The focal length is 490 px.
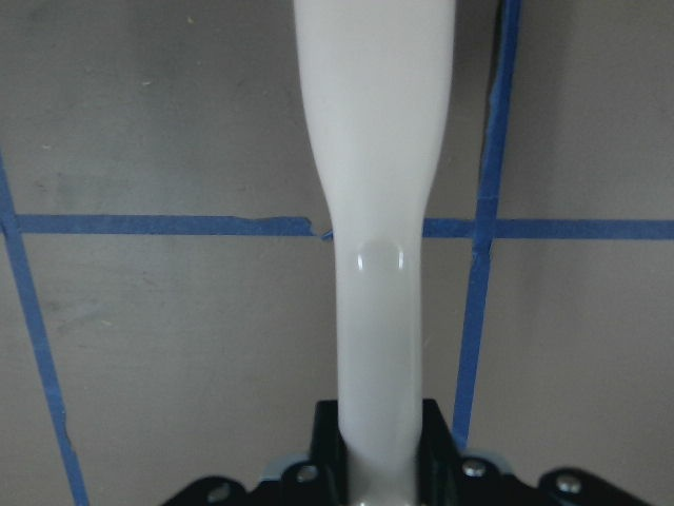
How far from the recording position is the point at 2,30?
21.2cm

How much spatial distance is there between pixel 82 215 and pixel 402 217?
0.185 m

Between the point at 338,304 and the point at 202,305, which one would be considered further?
the point at 202,305

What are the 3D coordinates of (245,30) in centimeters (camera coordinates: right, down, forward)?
(-3.9, -9.5, 20.7)

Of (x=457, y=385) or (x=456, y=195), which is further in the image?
(x=457, y=385)

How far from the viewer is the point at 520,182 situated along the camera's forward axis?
22.5 cm

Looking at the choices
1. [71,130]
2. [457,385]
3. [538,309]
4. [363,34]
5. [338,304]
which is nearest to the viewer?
[363,34]

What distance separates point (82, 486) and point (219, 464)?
0.096 m

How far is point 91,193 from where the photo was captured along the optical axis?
239mm

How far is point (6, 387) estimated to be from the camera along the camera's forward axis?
0.288 meters

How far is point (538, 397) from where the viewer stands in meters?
0.272

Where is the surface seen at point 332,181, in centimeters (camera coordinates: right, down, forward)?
(-0.2, -1.9, 13.0)

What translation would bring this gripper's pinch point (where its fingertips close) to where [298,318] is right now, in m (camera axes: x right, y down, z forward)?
(-0.033, -0.024, 0.099)

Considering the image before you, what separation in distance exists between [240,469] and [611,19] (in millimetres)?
305

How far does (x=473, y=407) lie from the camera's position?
276 mm

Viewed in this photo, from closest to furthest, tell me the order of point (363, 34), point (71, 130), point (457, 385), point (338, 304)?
point (363, 34), point (338, 304), point (71, 130), point (457, 385)

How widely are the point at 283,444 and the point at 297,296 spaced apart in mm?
101

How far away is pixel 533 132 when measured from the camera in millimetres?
216

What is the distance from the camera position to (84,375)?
0.924ft

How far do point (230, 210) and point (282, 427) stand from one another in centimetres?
13.5

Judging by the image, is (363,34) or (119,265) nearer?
(363,34)

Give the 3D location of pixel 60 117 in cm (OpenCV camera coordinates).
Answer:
(-12.8, -6.3, 22.5)

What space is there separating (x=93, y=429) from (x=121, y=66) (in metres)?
0.213

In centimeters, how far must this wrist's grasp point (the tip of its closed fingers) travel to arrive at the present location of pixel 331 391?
12.0

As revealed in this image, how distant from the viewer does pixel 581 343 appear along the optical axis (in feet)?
0.843

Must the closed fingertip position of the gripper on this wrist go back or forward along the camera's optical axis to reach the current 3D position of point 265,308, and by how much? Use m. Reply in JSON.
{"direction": "forward", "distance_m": 0.098}

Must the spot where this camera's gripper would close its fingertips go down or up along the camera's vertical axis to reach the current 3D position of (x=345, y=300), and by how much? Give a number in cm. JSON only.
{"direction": "up", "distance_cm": 4.5}
